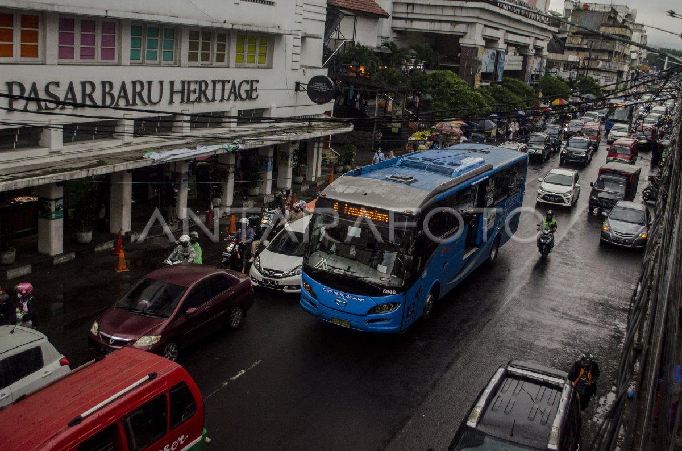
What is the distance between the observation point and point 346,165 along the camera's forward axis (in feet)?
110

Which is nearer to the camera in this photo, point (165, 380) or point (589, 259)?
point (165, 380)

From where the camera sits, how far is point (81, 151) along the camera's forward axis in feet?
58.2

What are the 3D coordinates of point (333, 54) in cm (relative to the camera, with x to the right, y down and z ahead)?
(-39, -939, 3528)

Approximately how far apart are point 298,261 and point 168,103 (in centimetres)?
763

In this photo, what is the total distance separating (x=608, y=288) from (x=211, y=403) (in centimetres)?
1280

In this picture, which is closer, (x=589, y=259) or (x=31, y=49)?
(x=31, y=49)

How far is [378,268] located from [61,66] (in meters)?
10.0

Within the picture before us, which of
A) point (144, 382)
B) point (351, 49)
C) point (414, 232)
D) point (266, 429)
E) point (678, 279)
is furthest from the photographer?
point (351, 49)

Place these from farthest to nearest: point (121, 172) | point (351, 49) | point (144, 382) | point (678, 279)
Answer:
point (351, 49)
point (121, 172)
point (144, 382)
point (678, 279)

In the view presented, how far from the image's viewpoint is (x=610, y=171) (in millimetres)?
29859

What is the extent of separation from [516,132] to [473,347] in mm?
37504

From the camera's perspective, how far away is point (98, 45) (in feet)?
58.4

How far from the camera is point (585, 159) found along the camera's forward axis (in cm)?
4153

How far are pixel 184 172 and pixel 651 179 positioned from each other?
22.7 m

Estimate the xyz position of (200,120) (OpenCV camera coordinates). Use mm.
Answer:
(-4976, -3709, 22688)

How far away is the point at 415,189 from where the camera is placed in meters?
13.7

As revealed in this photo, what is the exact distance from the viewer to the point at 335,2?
40.3m

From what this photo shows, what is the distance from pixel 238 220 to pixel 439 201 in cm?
1126

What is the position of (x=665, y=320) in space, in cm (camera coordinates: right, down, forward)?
(177, 52, 349)

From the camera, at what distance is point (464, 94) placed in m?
39.9

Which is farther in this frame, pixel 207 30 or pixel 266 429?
pixel 207 30

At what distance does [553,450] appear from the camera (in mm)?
7879
